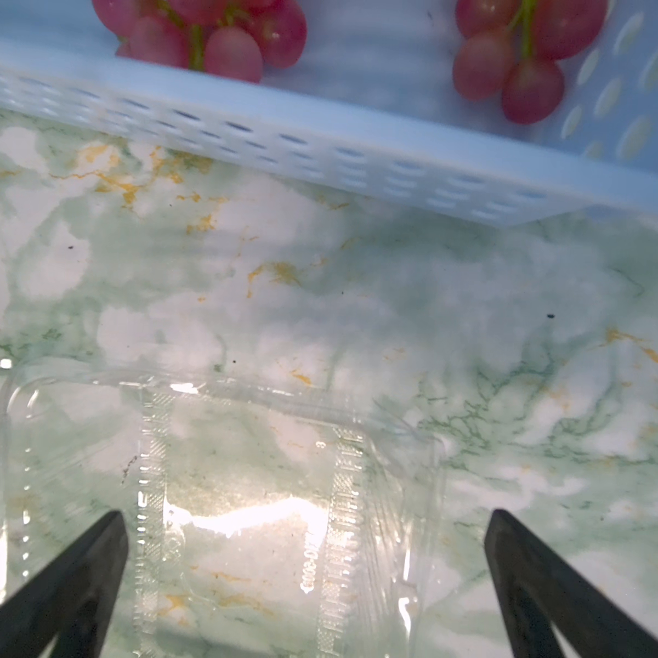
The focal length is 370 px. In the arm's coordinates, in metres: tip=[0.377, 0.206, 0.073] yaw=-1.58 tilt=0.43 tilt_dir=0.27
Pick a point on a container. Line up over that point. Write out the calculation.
Container: pixel (277, 497)
Where the gripper would land: (316, 442)
Offset right in the image ≈ -0.017 m
Offset up in the image ≈ -0.024 m
Image right, in the arm's axes = (cos(yaw), sin(yaw)) = (cos(-1.58), sin(-1.58)) = (-0.009, -1.000)
Image up, in the arm's axes = (-sin(yaw), cos(yaw)) = (1.000, -0.009)
Move = offset right × image right + offset up × image up = -0.017 × (-0.009, -1.000) + (-0.024) × (1.000, -0.009) = (-0.024, 0.017) m
New position = tip + move = (0.377, 0.206) + (-0.024, 0.017) = (0.353, 0.223) m
Length of the move = √((-0.024)² + 0.017²) = 0.029 m
Already lined up (within 0.02 m)? 0.029 ≥ 0.02, so no
